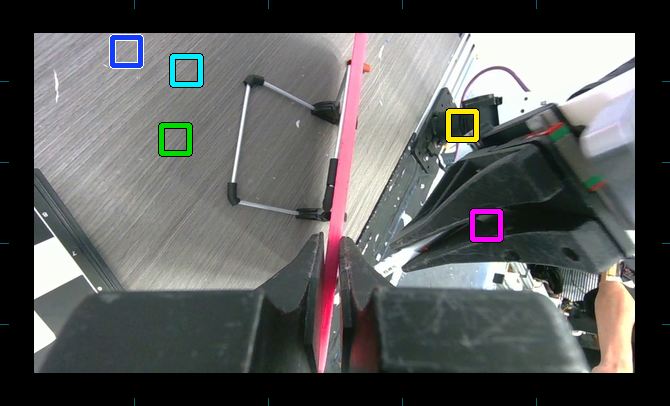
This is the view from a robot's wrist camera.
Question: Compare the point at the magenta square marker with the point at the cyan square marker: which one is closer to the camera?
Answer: point at the magenta square marker

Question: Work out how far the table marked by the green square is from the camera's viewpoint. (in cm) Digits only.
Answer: 31.0

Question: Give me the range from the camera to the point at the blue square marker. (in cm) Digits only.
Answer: 28.1

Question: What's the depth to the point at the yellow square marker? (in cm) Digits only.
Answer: 57.0

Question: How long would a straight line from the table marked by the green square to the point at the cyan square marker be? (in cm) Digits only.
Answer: 7.4

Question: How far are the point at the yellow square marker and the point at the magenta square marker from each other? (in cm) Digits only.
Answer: 45.0

